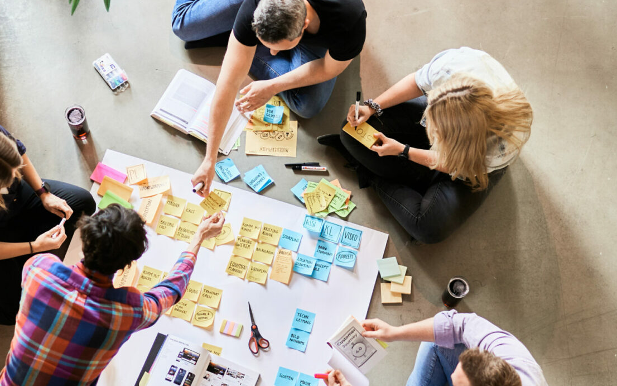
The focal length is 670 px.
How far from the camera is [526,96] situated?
12.5 feet

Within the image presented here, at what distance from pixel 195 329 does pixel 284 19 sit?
4.69 feet

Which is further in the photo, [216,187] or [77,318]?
[216,187]

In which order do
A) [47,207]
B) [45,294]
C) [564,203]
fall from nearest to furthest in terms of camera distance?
[45,294]
[47,207]
[564,203]

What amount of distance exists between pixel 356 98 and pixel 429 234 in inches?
34.4

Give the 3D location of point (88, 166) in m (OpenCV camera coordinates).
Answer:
(-1.12, -0.14, 3.31)

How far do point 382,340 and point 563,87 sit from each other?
5.95 ft

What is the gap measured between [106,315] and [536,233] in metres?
2.25

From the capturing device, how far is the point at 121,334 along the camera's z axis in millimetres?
2316

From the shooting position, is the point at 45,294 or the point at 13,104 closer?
the point at 45,294

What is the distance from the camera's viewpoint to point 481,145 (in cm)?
289

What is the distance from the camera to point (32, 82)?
3466mm

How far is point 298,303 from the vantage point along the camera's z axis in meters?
3.12

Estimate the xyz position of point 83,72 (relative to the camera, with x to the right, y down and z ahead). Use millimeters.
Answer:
(-1209, -647, 3519)

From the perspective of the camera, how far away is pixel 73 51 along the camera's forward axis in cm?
356

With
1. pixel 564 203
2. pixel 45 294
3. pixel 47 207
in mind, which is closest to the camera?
pixel 45 294

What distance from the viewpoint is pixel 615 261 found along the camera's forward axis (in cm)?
353

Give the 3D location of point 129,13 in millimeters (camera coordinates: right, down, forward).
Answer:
(-1004, -998, 3710)

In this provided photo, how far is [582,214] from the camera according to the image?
360 cm

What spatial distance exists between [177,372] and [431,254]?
1376mm

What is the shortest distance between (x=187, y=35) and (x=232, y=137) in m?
0.65

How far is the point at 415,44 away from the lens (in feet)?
12.6
